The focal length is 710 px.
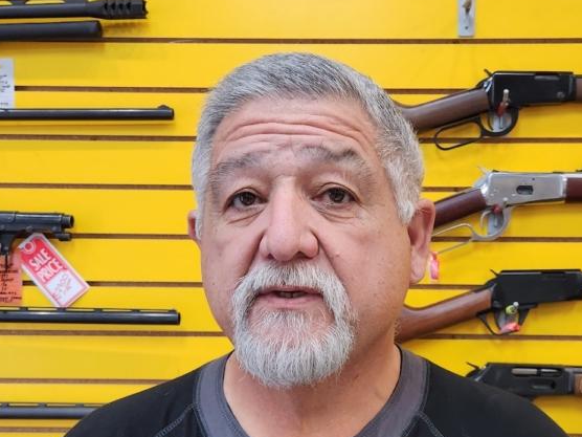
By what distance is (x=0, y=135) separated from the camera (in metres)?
2.53

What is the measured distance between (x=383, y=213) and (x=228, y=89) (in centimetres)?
35

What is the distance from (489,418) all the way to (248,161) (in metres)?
0.63

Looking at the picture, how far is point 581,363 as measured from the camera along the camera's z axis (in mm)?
2238

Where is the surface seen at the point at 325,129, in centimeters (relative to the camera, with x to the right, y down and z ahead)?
(6, -15, 121)

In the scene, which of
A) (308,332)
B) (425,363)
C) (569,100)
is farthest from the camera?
(569,100)

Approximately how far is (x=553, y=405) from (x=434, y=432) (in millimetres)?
1197

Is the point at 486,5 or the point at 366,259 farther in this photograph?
the point at 486,5

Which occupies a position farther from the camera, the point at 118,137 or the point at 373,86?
the point at 118,137

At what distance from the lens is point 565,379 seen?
214cm

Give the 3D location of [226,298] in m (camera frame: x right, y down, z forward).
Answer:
(-0.11, 0.14, 1.21)

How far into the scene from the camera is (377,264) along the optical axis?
118 cm

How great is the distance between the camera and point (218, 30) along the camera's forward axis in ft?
8.09

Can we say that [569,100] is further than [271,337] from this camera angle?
Yes

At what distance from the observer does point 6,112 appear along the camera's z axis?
2475 millimetres

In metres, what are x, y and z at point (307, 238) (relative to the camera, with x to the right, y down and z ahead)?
(0.03, 0.03, 1.14)

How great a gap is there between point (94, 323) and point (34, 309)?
215 millimetres

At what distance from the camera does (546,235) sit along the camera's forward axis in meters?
2.28

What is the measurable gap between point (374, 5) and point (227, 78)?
1223 mm

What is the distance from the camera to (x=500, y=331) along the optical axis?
7.29 ft

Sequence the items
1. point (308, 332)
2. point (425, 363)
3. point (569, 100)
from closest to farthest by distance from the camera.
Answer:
point (308, 332) < point (425, 363) < point (569, 100)

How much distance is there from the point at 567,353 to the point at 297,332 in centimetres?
146

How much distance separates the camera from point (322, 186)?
1.20 m
